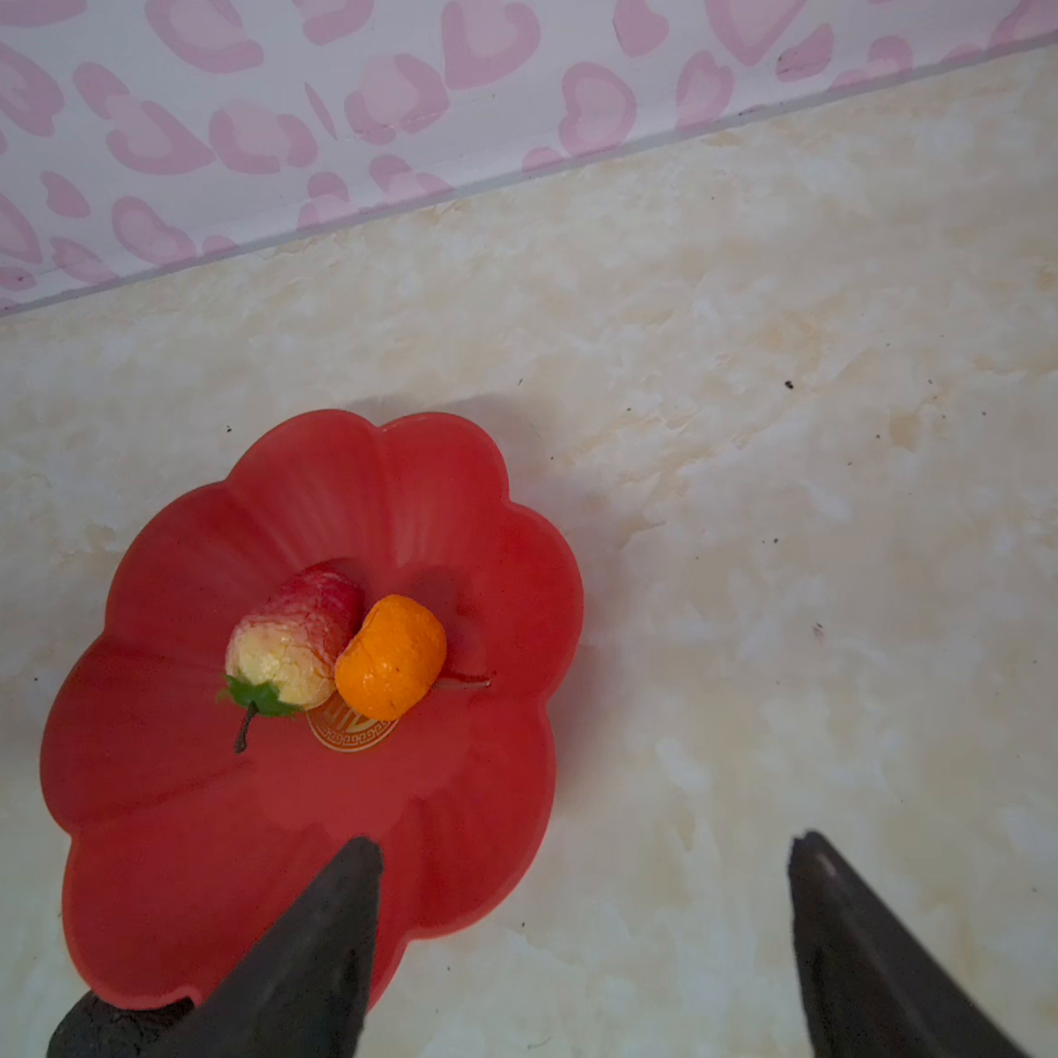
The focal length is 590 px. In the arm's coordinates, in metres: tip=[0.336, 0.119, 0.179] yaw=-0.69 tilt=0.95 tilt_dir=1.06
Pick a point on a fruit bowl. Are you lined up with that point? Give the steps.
Fruit bowl: at (204, 831)
Going straight down, the gripper lands at: (672, 851)
Offset right in the picture ≈ -0.209 m
Offset up in the picture ≈ 0.008 m
Picture right, in the arm's axes = (cos(yaw), sin(yaw)) = (cos(-0.69), sin(-0.69)) = (0.771, -0.637)
Picture up, in the arm's axes = (-sin(yaw), cos(yaw)) = (0.637, 0.771)
Move = offset right * picture right + offset up * picture up = -0.209 * (0.771, -0.637) + 0.008 * (0.637, 0.771) = (-0.156, 0.139) m
Goal = tip + move = (0.336, 0.119) + (-0.156, 0.139) = (0.180, 0.258) m
Length of the move = sqrt((-0.156)^2 + 0.139^2) = 0.209 m
Lined up (within 0.02 m)? 0.209 >= 0.02, so no
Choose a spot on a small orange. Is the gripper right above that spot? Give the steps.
Small orange: at (392, 655)
Going straight down, the gripper lands at: (672, 851)
Offset right in the picture ≈ -0.110 m
Offset up in the picture ≈ 0.072 m
Picture right, in the arm's axes = (cos(yaw), sin(yaw)) = (cos(-0.69), sin(-0.69)) = (0.771, -0.637)
Picture up, in the arm's axes = (-sin(yaw), cos(yaw)) = (0.637, 0.771)
Move = offset right * picture right + offset up * picture up = -0.110 * (0.771, -0.637) + 0.072 * (0.637, 0.771) = (-0.039, 0.126) m
Goal = tip + move = (0.336, 0.119) + (-0.039, 0.126) = (0.297, 0.245) m
Length of the move = sqrt((-0.039)^2 + 0.126^2) = 0.132 m
Lined up (within 0.02 m)? 0.132 >= 0.02, so no
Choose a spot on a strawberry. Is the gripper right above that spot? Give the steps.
Strawberry: at (286, 644)
Going straight down, the gripper lands at: (672, 851)
Offset right in the picture ≈ -0.160 m
Offset up in the picture ≈ 0.078 m
Picture right, in the arm's axes = (cos(yaw), sin(yaw)) = (cos(-0.69), sin(-0.69)) = (0.771, -0.637)
Picture up, in the arm's axes = (-sin(yaw), cos(yaw)) = (0.637, 0.771)
Move = offset right * picture right + offset up * picture up = -0.160 * (0.771, -0.637) + 0.078 * (0.637, 0.771) = (-0.074, 0.162) m
Goal = tip + move = (0.336, 0.119) + (-0.074, 0.162) = (0.262, 0.281) m
Length of the move = sqrt((-0.074)^2 + 0.162^2) = 0.178 m
Lined up (within 0.02 m)? 0.178 >= 0.02, so no
